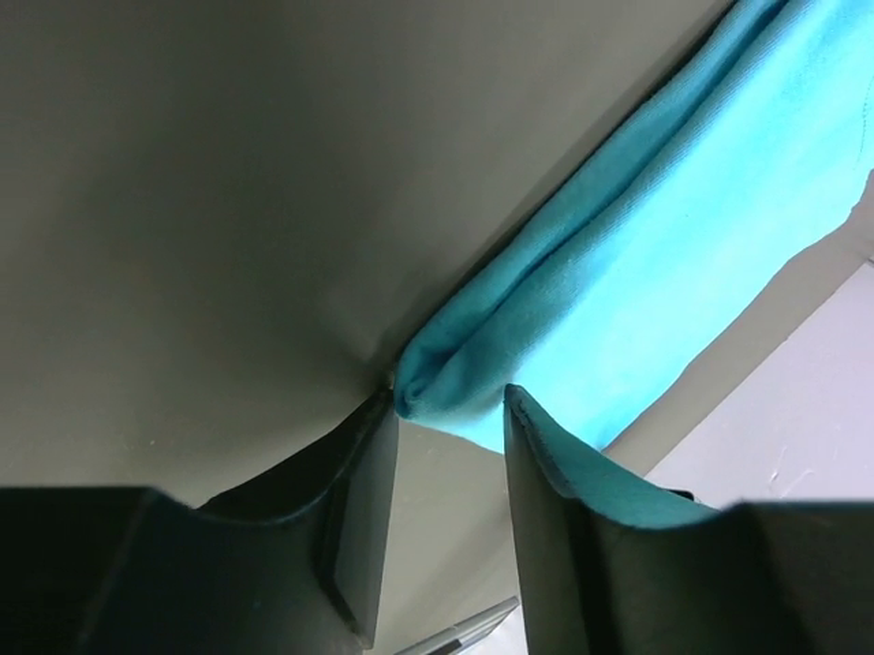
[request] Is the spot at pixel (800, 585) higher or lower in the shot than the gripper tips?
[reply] Lower.
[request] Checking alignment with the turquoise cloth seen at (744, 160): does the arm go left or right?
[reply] Right.
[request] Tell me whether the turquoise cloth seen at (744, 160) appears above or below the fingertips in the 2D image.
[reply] Above.
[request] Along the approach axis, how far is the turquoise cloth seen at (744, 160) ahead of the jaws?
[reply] 6.5 cm.
